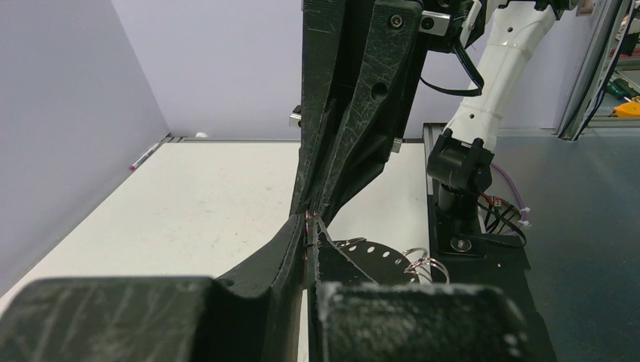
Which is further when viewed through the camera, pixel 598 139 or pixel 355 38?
pixel 598 139

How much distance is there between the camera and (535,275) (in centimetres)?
45.6

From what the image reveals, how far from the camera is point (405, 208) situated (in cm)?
59.9

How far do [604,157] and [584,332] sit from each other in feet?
1.36

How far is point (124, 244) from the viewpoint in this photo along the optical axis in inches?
24.38

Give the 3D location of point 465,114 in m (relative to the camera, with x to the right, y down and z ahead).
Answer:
(0.210, -0.101, 0.463)

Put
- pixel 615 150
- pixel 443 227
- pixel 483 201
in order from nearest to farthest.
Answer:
pixel 443 227 → pixel 483 201 → pixel 615 150

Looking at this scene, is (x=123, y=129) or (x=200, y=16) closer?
(x=200, y=16)

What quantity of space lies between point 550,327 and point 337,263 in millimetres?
445

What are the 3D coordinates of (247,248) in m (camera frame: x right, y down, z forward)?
(-0.124, 0.111, 0.571)

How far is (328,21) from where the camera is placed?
0.16 metres

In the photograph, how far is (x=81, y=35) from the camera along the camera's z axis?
713 mm

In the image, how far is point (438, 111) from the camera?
77.9cm

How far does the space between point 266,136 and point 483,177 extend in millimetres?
609

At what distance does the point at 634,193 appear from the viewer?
0.55 metres

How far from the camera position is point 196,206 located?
0.68 m

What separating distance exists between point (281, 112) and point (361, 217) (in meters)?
0.41
